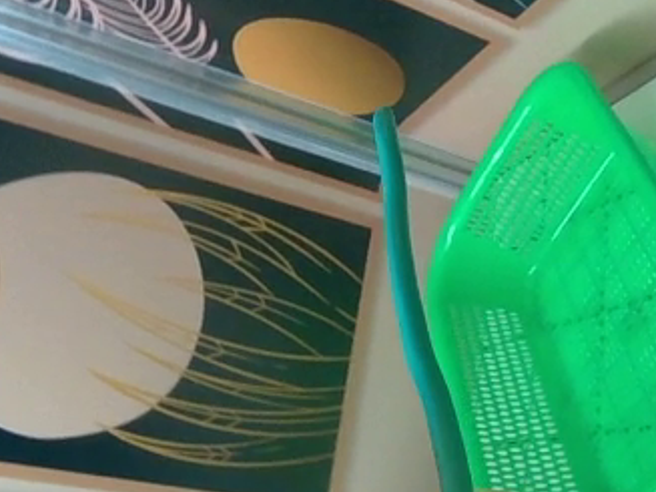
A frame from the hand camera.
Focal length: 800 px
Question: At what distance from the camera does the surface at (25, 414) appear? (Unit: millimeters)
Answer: Close to 752 millimeters.

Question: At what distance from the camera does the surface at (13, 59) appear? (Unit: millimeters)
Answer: Close to 827 millimeters.

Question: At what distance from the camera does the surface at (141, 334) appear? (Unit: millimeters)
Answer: Close to 803 millimeters.

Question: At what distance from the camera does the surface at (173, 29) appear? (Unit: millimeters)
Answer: Close to 805 millimeters.

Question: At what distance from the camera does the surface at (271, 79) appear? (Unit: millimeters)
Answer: Close to 860 millimeters.

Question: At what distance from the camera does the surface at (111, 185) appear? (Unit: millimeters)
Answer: Close to 829 millimeters.

